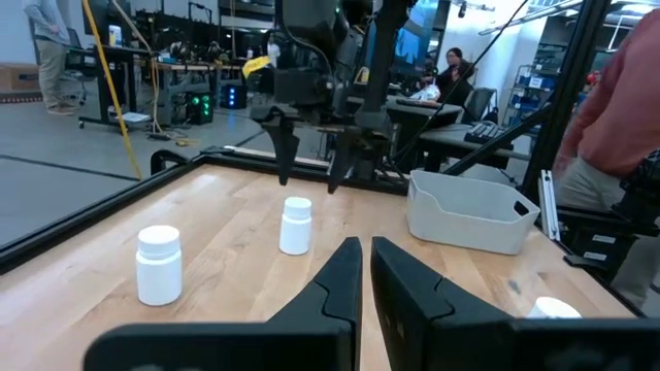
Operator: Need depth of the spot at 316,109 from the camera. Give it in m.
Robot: 0.381
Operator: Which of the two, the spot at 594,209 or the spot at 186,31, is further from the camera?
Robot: spot at 186,31
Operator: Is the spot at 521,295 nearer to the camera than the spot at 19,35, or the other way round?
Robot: spot at 521,295
